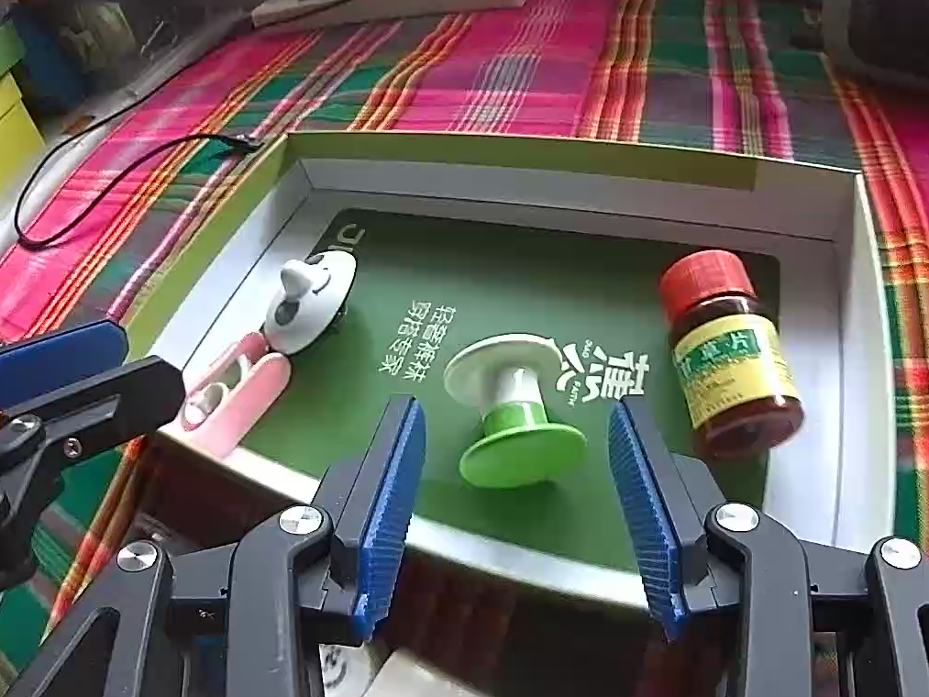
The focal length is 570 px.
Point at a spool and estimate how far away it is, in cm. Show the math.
Position in the image: (497, 376)
Edges: (499, 335), (528, 485)
Apparent size = √((528 - 499)² + (485 - 335)²) = 153 px
True size ≈ 4.2 cm
Depth = focal length · true size / apparent size = 570 · 4.2 / 153 = 15.6 cm
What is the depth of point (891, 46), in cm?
24.7
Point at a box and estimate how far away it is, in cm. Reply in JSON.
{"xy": [828, 484], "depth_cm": 13.6}
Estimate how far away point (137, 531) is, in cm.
15.4
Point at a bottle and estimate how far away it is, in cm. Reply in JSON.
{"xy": [736, 381], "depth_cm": 13.1}
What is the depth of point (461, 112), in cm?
29.5
